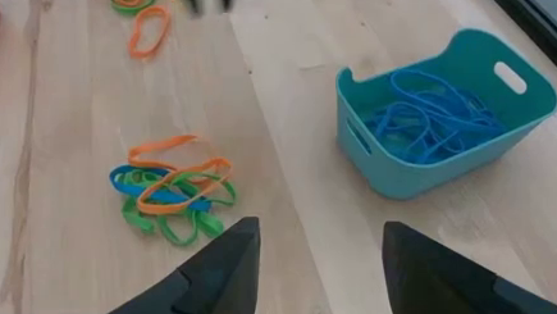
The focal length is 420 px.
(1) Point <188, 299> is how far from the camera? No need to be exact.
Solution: About 6cm from the camera.
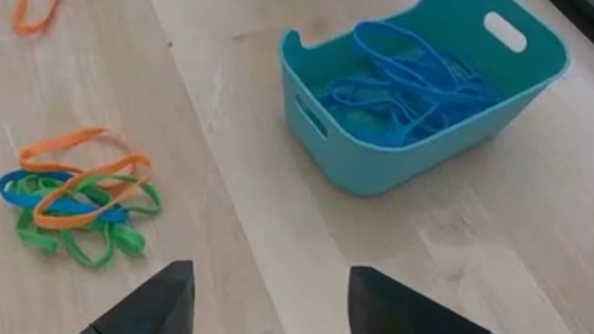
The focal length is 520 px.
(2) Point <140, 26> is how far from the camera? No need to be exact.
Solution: About 38cm from the camera.
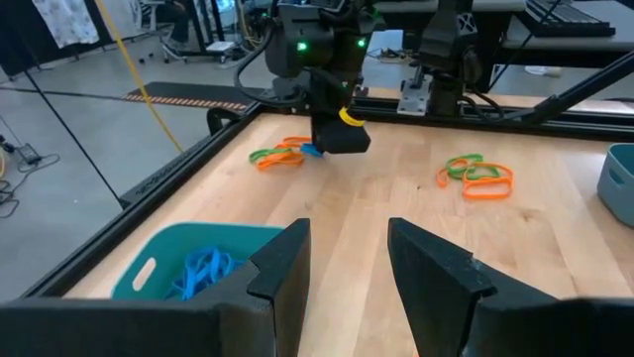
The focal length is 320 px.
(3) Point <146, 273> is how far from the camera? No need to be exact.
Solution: About 30cm from the camera.
